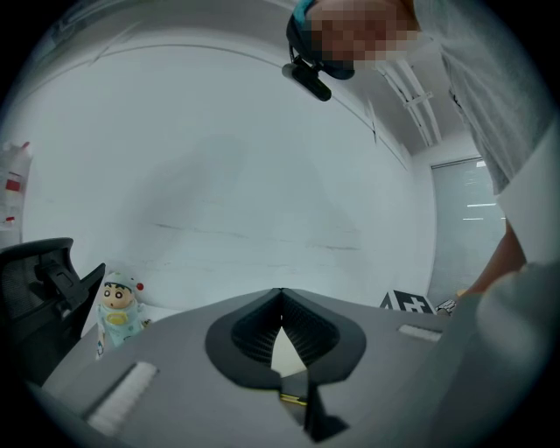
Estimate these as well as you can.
| nearest pick (the spot at (182, 232), the spot at (315, 113)) | The spot at (182, 232) |
| depth reading for the spot at (385, 136) | 1.01 m |
| camera-nearest of the spot at (255, 163) and the spot at (325, 185) | The spot at (255, 163) |
| the spot at (173, 209) to the spot at (232, 276) straight line | 0.33 m |
| depth at the spot at (232, 276) | 0.47 m |
| depth at the spot at (173, 209) | 0.38 m |
| the spot at (325, 185)–the spot at (255, 163) distance | 0.36 m |
